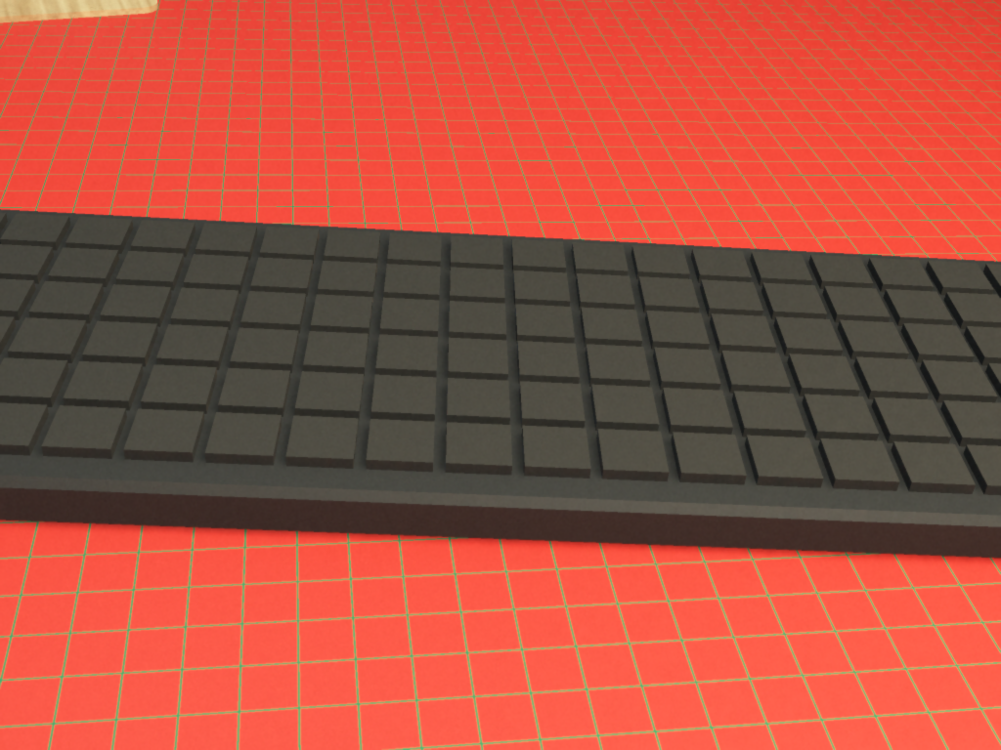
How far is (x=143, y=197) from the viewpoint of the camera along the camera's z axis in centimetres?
43.0

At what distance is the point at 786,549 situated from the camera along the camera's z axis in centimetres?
30.4

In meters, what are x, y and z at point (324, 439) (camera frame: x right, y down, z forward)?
(-0.043, 0.016, 0.302)

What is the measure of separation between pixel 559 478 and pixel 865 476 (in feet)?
0.247

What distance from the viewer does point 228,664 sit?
0.870ft

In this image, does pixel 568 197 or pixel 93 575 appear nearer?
pixel 93 575

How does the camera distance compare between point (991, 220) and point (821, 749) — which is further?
point (991, 220)

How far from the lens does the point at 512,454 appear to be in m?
0.308

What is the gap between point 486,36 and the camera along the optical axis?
0.579m

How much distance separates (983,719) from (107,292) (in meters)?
0.252

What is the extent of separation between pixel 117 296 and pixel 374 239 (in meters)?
0.079

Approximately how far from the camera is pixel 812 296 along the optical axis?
37.4cm

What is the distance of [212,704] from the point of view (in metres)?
0.256

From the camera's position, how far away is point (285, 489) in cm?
29.2

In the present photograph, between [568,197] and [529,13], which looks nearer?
[568,197]

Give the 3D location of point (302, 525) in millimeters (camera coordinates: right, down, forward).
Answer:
(-47, 36, 296)

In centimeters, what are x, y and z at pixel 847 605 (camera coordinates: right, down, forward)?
(8.1, 5.4, 29.3)

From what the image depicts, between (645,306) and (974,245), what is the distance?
152mm

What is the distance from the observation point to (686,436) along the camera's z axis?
314 millimetres

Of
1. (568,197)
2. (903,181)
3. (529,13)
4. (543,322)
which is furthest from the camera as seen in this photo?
(529,13)

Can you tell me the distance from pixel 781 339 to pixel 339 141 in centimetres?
20.3

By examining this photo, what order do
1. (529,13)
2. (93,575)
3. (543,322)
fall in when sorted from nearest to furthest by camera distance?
(93,575) → (543,322) → (529,13)

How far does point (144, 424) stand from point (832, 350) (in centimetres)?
18.7
